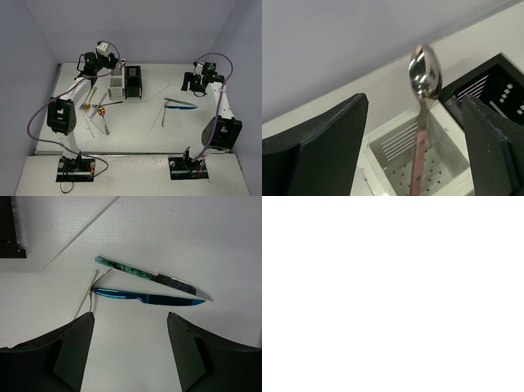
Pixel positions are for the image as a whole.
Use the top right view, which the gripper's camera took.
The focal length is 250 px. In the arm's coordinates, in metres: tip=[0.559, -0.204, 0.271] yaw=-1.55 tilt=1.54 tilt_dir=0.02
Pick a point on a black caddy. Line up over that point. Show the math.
Black caddy: at (503, 94)
Spot straight below the gripper: (414, 176)
Gap right in the image: about 0.115 m
Gap up in the image: about 0.104 m
Image right, in the arm's axes = (cos(yaw), sin(yaw)) = (cos(-1.55), sin(-1.55)) = (0.021, -1.000)
Image up, in the arm's axes = (-sin(yaw), cos(yaw)) = (1.000, 0.021)
Move = gap right * image right + gap up * image up = 0.115 * (0.021, -1.000) + 0.104 * (1.000, 0.021) = (0.106, -0.113) m
Goal = tip + move = (0.559, -0.204) + (0.106, -0.113) = (0.665, -0.317) m
Length of the move = sqrt(0.106^2 + (-0.113)^2) = 0.155 m
Lined up to begin with (within 0.02 m)? 0.155 >= 0.02, so no
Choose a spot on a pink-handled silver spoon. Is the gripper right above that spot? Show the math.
Pink-handled silver spoon: at (418, 160)
Spot straight below the gripper: (414, 176)
Gap right in the image: about 0.003 m
Gap up in the image: about 0.015 m
Image right, in the arm's axes = (cos(yaw), sin(yaw)) = (cos(-1.55), sin(-1.55)) = (0.021, -1.000)
Image up, in the arm's axes = (-sin(yaw), cos(yaw)) = (1.000, 0.021)
Move = gap right * image right + gap up * image up = 0.003 * (0.021, -1.000) + 0.015 * (1.000, 0.021) = (0.015, -0.003) m
Goal = tip + move = (0.559, -0.204) + (0.015, -0.003) = (0.574, -0.207) m
Length of the move = sqrt(0.015^2 + (-0.003)^2) = 0.015 m
Lined up (within 0.02 m)? 0.015 < 0.02, so yes
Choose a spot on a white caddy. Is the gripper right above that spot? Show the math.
White caddy: at (389, 145)
Spot straight below the gripper: (414, 176)
Gap right in the image: about -0.029 m
Gap up in the image: about 0.028 m
Image right, in the arm's axes = (cos(yaw), sin(yaw)) = (cos(-1.55), sin(-1.55)) = (0.021, -1.000)
Image up, in the arm's axes = (-sin(yaw), cos(yaw)) = (1.000, 0.021)
Move = gap right * image right + gap up * image up = -0.029 * (0.021, -1.000) + 0.028 * (1.000, 0.021) = (0.027, 0.030) m
Goal = tip + move = (0.559, -0.204) + (0.027, 0.030) = (0.586, -0.174) m
Length of the move = sqrt(0.027^2 + 0.030^2) = 0.040 m
Lined up (within 0.02 m)? 0.040 >= 0.02, so no
